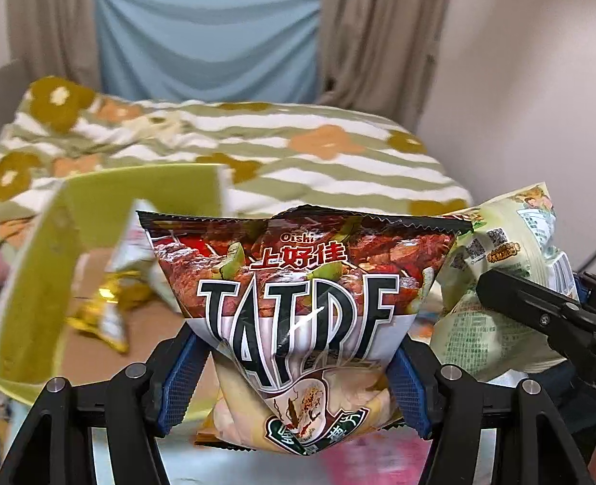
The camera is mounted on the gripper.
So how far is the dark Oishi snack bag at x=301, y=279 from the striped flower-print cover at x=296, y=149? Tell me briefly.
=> 101 centimeters or so.
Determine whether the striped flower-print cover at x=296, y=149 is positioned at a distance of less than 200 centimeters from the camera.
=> yes
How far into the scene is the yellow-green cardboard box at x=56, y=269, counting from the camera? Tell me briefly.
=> Looks like 31 centimeters.
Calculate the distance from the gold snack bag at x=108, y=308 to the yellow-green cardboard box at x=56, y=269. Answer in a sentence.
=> It comes to 11 centimeters.
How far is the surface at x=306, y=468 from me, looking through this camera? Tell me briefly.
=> 25 centimeters.
